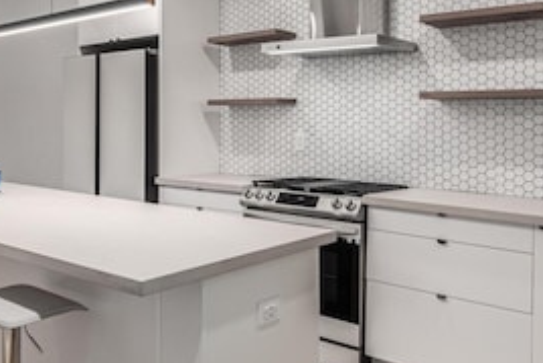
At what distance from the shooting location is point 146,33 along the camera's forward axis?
4.44m

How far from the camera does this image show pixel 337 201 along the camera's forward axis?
11.1 ft

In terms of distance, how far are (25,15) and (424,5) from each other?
16.1ft

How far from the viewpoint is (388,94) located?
13.0 ft

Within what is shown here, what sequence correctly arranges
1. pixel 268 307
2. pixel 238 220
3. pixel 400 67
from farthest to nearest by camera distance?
pixel 400 67, pixel 238 220, pixel 268 307

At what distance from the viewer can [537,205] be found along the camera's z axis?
10.5 feet

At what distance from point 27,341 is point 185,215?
2.64 feet

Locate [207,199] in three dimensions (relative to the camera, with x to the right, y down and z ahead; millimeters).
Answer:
(-429, 107, 4117)

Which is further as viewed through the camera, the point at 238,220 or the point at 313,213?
the point at 313,213

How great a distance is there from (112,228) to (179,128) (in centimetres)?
226

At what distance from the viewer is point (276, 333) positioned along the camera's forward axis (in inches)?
88.4

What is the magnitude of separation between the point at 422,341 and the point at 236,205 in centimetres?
132

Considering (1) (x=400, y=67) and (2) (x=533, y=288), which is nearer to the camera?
(2) (x=533, y=288)

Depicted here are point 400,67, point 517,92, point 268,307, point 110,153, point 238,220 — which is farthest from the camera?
point 110,153

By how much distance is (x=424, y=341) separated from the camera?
3284 mm

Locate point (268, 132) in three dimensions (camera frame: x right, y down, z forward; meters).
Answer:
(-0.04, -0.37, 4.62)

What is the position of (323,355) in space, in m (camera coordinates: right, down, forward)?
(0.26, 0.92, 3.59)

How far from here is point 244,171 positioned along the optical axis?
15.8 feet

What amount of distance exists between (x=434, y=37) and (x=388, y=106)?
50 cm

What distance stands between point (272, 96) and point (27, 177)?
12.6ft

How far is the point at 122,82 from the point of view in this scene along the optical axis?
178 inches

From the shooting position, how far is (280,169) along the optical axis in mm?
4572

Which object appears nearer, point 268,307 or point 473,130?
point 268,307
